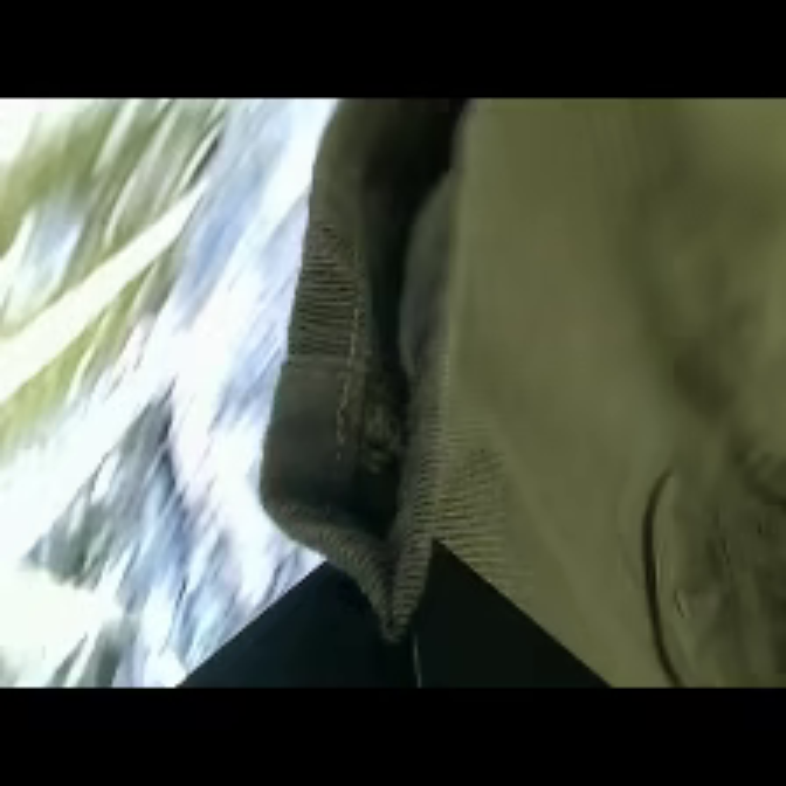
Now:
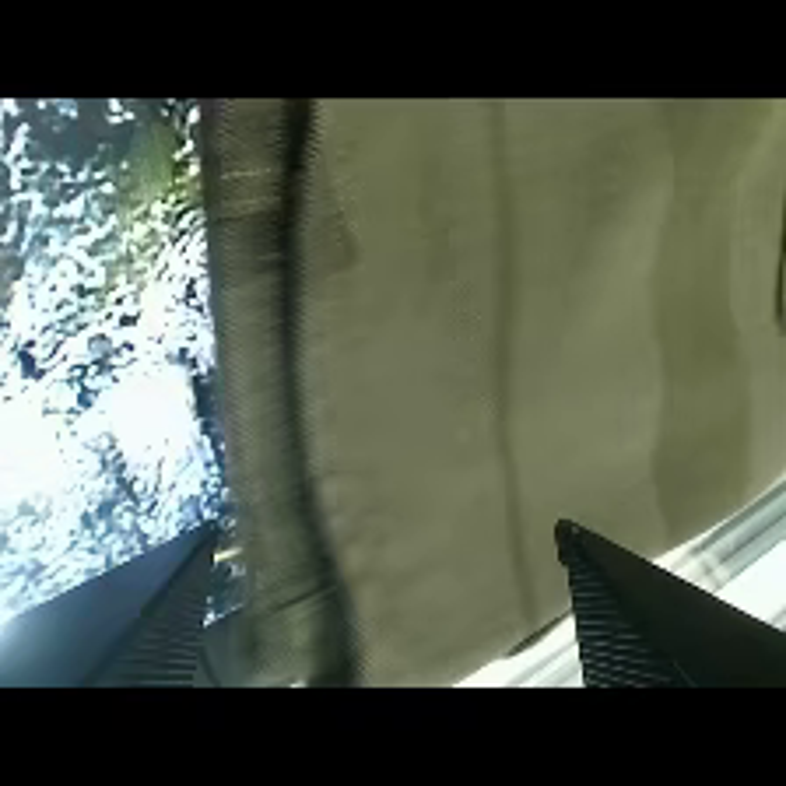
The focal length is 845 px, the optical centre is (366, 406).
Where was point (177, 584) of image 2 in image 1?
on the gripper
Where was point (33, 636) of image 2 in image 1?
on the gripper
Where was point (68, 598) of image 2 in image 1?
on the gripper
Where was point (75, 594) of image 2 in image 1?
on the gripper
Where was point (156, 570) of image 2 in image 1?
on the gripper
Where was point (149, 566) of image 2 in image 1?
on the gripper
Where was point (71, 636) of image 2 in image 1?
on the gripper
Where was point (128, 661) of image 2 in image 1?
on the gripper
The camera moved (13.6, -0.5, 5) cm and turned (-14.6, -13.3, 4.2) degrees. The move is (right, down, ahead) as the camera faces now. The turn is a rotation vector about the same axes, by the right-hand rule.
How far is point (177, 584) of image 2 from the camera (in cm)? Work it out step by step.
Match in image 1: it moves with the camera, so can't triangulate
Depth: about 12.9 cm
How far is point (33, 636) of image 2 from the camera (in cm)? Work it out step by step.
Match in image 1: it moves with the camera, so can't triangulate
Depth: about 10.3 cm
